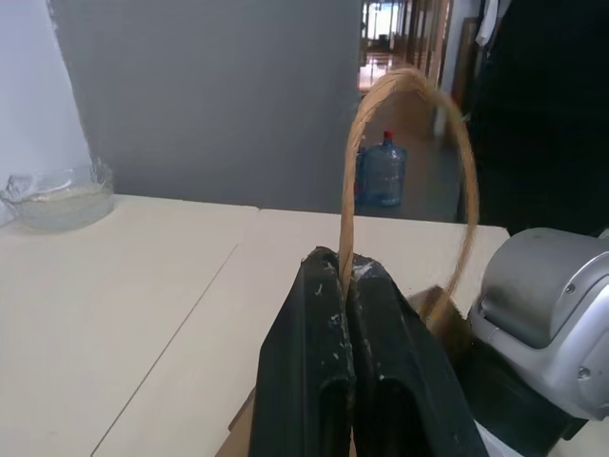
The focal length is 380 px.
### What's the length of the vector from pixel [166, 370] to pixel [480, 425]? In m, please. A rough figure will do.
Roughly 0.27 m.

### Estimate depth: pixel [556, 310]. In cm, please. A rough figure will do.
Maybe 15 cm.

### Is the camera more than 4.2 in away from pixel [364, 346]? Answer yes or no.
No

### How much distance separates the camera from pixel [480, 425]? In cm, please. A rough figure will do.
Somewhere near 17 cm.

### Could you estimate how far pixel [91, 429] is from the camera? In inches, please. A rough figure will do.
Looks like 11 in.

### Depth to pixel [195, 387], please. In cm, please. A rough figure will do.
Somewhere near 32 cm.

